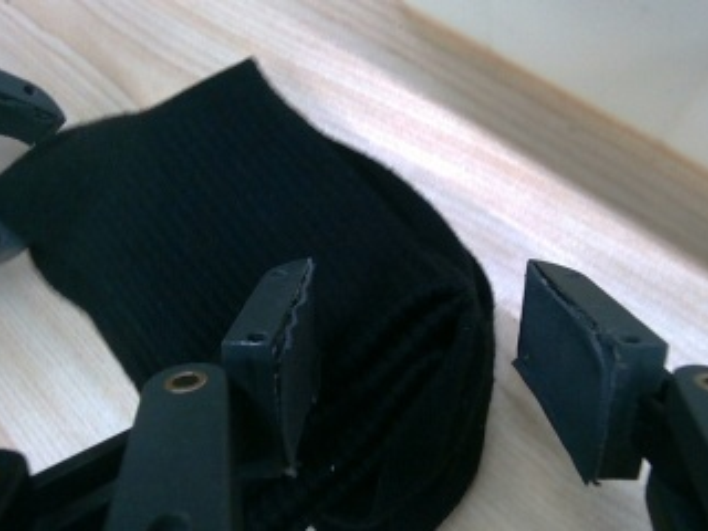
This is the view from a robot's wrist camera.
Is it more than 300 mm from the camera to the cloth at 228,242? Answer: No.
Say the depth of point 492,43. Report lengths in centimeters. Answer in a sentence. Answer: Point 492,43 has a depth from the camera of 14.2 cm.
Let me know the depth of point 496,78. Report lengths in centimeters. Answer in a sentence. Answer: The z-distance from the camera to point 496,78 is 14.8 cm.
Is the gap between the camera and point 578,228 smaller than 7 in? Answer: Yes.
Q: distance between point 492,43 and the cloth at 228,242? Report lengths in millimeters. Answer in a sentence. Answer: The distance of point 492,43 from the cloth at 228,242 is about 97 mm.
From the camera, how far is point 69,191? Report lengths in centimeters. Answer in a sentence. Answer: The distance between the lens and point 69,191 is 14.8 cm.
